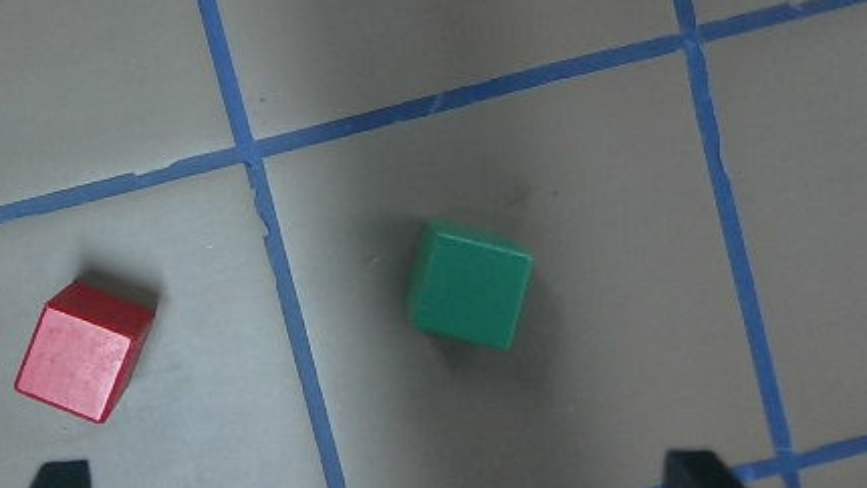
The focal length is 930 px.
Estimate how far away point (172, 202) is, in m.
0.51
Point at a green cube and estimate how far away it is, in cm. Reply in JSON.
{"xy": [468, 277], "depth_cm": 44.9}
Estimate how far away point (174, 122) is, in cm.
50.1
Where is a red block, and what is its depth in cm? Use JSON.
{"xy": [87, 339], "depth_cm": 45.7}
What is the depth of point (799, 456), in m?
0.50
